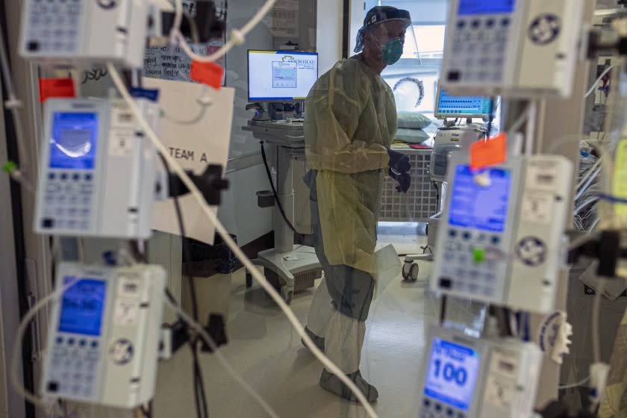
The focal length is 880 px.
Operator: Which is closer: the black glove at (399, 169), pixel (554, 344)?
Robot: Pixel (554, 344)
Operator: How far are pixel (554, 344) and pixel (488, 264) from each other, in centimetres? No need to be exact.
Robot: ~77 centimetres
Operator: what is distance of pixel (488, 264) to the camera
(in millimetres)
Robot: ~2908 millimetres
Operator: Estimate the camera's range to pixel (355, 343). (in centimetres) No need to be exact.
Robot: ~512 centimetres
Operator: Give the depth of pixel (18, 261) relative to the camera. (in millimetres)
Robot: ~4091 millimetres
